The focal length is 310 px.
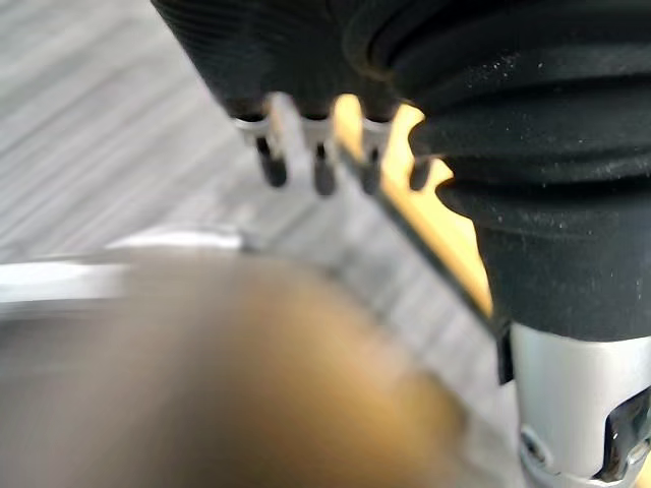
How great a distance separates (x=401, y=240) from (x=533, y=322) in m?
0.550

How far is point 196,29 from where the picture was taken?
6.9 cm

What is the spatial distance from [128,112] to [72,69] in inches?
4.10

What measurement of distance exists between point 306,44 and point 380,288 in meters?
0.563

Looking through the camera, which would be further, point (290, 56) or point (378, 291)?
point (378, 291)

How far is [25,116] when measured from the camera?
0.475 m

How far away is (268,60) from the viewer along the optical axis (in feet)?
0.259

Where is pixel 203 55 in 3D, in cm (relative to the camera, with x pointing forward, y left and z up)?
(7.9, 3.4, 5.0)

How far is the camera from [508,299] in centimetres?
9.0

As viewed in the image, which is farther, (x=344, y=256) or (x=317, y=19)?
(x=344, y=256)

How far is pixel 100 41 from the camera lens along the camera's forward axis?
0.507m

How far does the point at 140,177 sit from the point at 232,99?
51.0 cm

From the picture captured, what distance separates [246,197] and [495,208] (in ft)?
1.757

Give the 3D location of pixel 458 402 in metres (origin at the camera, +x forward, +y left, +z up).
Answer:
(0.642, -0.255, -0.311)

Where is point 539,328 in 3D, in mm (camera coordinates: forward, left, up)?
(88, -58, -22)

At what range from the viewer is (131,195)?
50.8cm

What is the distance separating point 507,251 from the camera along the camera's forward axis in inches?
3.21

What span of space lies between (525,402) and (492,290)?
4.8 cm

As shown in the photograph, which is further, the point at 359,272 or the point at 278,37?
the point at 359,272

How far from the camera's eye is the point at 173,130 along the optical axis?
530mm

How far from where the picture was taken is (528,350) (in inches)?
3.87
